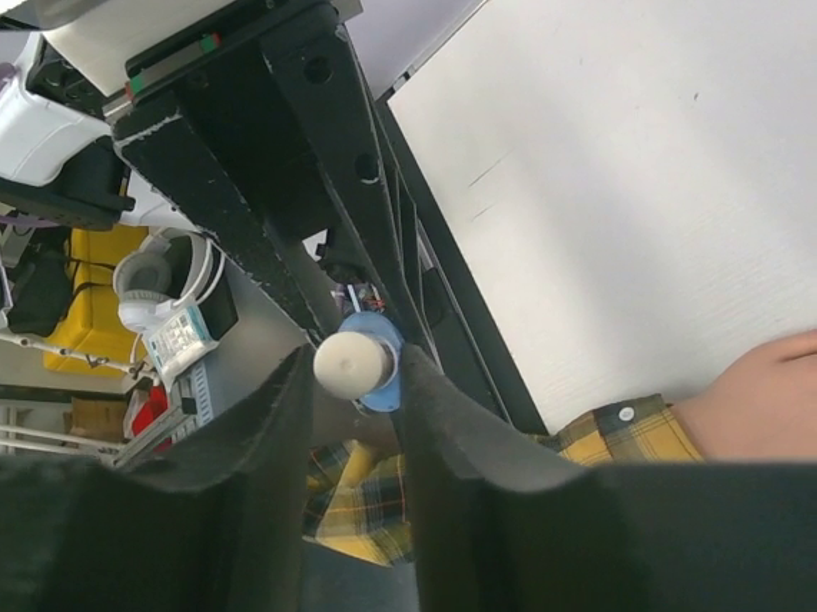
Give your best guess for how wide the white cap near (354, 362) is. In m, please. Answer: 0.015 metres.
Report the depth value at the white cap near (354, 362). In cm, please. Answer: 12.0 centimetres.
